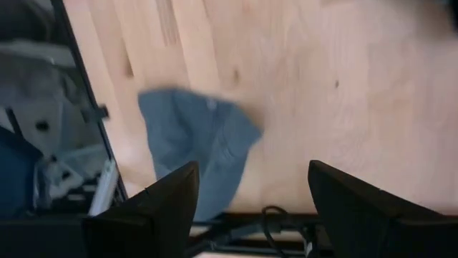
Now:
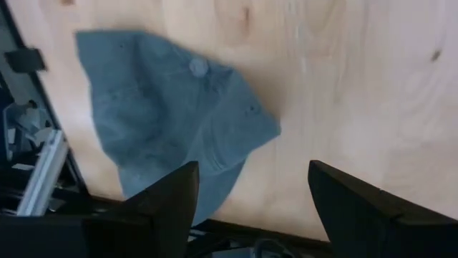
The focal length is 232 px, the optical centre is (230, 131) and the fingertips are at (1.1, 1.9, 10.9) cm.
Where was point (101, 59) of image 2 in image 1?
[154, 107]
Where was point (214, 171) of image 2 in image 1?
[228, 162]
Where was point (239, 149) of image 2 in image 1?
[241, 144]
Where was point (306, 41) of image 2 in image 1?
[270, 84]
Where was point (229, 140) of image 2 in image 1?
[234, 140]
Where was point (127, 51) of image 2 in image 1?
[169, 101]
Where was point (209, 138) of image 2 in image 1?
[223, 144]
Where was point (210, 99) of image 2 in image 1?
[220, 123]
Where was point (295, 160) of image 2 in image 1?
[279, 158]
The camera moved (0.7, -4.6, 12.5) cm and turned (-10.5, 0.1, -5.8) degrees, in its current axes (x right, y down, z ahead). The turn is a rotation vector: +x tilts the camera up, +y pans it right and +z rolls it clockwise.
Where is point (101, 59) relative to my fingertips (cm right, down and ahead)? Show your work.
Match in image 1: (154, 107)
Lens distortion: small
Corrected for the turn = (154, 107) rotated by (10.5, -0.1, 5.8) degrees = (156, 55)
Shift in x = 156 - 101 = 55 px
Pixels from centre = 156 - 230 = -74 px
Depth = (focal length * move right - pixels from centre * move ahead) / shift = (232 * 0.7 - (-74) * 12.5) / 55 = (162.4 - (-925)) / 55 = 1087.4 / 55 = 19.8 cm
Right of the camera = (x - centre x) * depth / focal length = (101 - 230) * 19.8 / 232 = -11.0 cm
Down from the camera = (y - centre y) * depth / focal length = (59 - 131) * 19.8 / 232 = -6.1 cm
From the fingertips = (right, down, depth) - fingertips = (-11.0, -6.1, 19.8) - (1.1, 1.9, 10.9) = (-12.1, -8.0, 8.9) cm
If I closed now, would that point be between the fingertips? no
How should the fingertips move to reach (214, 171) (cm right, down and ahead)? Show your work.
Match in image 1: (228, 162)
Lens distortion: small
Corrected for the turn = (228, 162) rotated by (10.5, -0.1, 5.8) degrees = (227, 119)
Shift in y = 119 - 171 = -52 px
Pixels from centre = 119 - 131 = -12 px
Depth = (focal length * move down - pixels from centre * move ahead) / shift = (232 * (-4.6) - (-12) * 12.5) / (-52) = (-1067.2 - (-150)) / (-52) = -917.2 / (-52) = 17.6 cm
Right of the camera = (x - centre x) * depth / focal length = (214 - 230) * 17.6 / 232 = -1.2 cm
Down from the camera = (y - centre y) * depth / focal length = (171 - 131) * 17.6 / 232 = 3.0 cm
From the fingertips = (right, down, depth) - fingertips = (-1.2, 3.0, 17.6) - (1.1, 1.9, 10.9) = (-2.3, 1.1, 6.7) cm
If I closed now, would that point be between the fingertips? no
